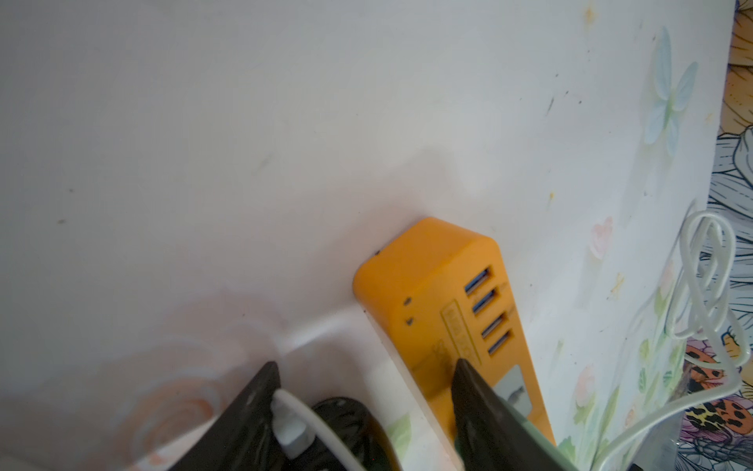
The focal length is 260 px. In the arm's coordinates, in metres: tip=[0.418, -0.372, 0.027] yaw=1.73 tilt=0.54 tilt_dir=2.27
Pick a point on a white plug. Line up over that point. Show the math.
White plug: pixel (294, 434)
Going straight down, the gripper lands at: (349, 348)
Error right in the image ≈ -0.027 m
Error up in the image ≈ -0.015 m
Image right, in the arm's axes = (cos(yaw), sin(yaw)) = (cos(1.73), sin(1.73)) = (-0.159, 0.987)
Image up, in the arm's axes = (-sin(yaw), cos(yaw)) = (-0.987, -0.159)
Move = error right · image right + error up · image up = -0.027 · (-0.159, 0.987) + (-0.015) · (-0.987, -0.159) = (0.019, -0.024) m
Target = tip + move = (0.418, -0.372) + (0.019, -0.024) = (0.437, -0.396) m
Distance to move = √(0.019² + (-0.024)²) = 0.031 m
Lined up before the move (within 0.02 m)? 0.031 ≥ 0.02, so no
